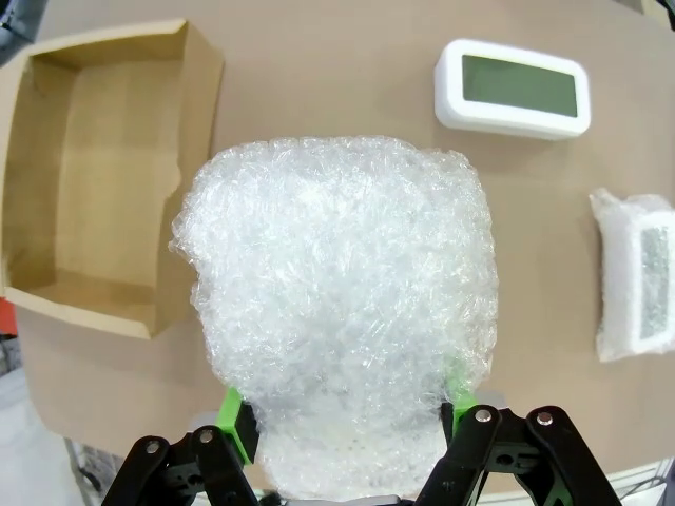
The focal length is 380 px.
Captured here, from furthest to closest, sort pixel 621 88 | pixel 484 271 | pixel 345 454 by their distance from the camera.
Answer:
pixel 621 88 → pixel 345 454 → pixel 484 271

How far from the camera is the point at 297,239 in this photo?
9.4 centimetres

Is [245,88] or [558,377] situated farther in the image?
[558,377]

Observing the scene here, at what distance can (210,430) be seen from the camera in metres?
0.100

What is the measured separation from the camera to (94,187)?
1.090ft

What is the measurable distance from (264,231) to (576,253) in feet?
1.136

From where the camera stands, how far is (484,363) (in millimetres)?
112

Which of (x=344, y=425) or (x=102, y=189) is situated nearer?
(x=344, y=425)

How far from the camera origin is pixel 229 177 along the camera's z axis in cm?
9.5

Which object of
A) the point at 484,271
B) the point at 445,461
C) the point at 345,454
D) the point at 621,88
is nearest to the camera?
the point at 445,461

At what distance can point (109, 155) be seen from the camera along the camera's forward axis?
32.8 cm

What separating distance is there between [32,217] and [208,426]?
0.350 meters

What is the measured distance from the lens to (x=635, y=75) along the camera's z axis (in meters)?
0.302

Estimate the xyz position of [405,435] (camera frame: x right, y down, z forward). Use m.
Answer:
(0.023, 0.062, 0.123)

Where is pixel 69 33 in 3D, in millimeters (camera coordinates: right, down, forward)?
(-322, -269, 315)

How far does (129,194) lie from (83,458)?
1.729 m

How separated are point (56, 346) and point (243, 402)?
1.296 ft

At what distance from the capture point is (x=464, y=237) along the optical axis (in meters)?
0.100

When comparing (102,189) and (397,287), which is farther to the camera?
(102,189)

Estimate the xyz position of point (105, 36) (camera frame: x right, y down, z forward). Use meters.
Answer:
(-0.188, -0.179, 0.230)

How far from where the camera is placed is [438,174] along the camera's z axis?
10.1 cm

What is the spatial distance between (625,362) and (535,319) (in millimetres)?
150

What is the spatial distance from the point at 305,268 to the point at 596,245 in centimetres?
35.6
